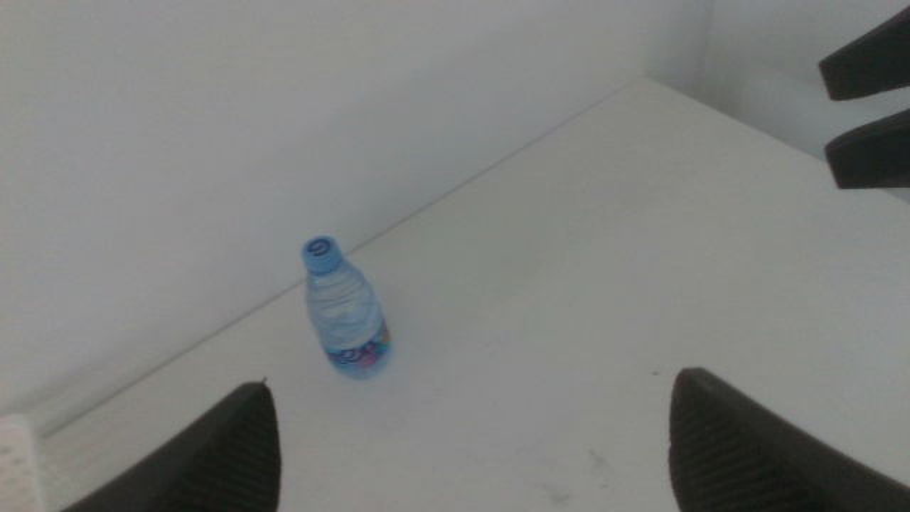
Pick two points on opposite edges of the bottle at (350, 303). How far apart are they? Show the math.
Actual span ≈ 6.0 cm
Opposite edges: (311, 319), (374, 294)
Span in pixels = √((374 − 311)² + (319 − 294)²) = 68 px
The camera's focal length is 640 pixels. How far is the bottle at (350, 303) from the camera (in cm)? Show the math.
Distance from the camera = focal length × actual span / span in pixels = 640 × 6.0 / 68 = 56.5 cm
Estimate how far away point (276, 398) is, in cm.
64.5
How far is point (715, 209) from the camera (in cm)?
72.7
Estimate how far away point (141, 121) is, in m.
0.527
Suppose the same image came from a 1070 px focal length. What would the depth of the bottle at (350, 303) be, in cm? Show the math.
Distance from the camera = focal length × actual span / span in pixels = 1070 × 6.0 / 68 = 94.4 cm
